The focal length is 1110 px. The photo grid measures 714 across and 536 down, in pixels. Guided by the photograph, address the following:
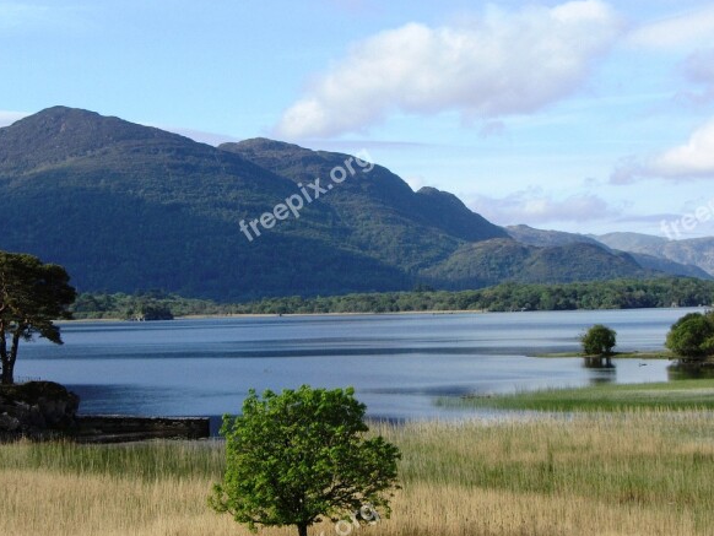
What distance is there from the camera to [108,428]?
58.6m

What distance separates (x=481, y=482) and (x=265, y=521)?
1369cm

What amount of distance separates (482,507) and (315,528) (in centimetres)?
526

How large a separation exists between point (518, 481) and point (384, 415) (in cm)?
2521

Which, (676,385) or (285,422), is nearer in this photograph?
(285,422)

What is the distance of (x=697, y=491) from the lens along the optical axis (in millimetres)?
32475

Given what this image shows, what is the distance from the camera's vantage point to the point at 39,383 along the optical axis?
5884 centimetres

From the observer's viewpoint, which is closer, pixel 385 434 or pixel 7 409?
pixel 385 434

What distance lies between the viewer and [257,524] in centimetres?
2470

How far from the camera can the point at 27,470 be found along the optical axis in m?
36.1

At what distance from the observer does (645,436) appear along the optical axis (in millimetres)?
43091

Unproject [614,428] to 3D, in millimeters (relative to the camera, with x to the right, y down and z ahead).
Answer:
(10555, 6598, 45774)

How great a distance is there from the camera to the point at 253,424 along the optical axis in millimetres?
22136

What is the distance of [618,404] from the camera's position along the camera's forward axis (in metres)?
60.7

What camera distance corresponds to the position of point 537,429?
46.5 metres

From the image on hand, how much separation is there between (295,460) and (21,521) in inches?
330

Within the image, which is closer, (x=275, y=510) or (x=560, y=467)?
(x=275, y=510)

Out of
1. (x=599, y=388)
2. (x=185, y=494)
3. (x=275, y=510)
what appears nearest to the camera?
(x=275, y=510)

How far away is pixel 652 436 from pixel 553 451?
4.88 metres

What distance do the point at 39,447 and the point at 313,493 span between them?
26.0m

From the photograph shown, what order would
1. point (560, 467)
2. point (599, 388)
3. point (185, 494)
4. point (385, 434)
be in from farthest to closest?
1. point (599, 388)
2. point (385, 434)
3. point (560, 467)
4. point (185, 494)

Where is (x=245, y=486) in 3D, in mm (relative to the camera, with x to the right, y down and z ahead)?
(-2221, 4364, 22195)

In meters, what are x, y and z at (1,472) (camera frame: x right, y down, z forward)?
(-11.21, 6.47, 34.92)
